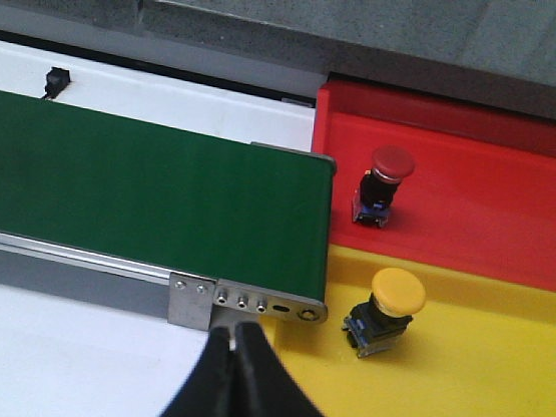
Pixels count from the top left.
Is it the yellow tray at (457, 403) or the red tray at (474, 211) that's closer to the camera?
The yellow tray.
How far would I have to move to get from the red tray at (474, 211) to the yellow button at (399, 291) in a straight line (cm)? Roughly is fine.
22 cm.
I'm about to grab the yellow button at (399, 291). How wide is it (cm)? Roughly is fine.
4 cm.
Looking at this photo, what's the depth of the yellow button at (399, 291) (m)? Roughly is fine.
0.34 m.
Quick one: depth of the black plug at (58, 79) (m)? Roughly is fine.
0.56 m.
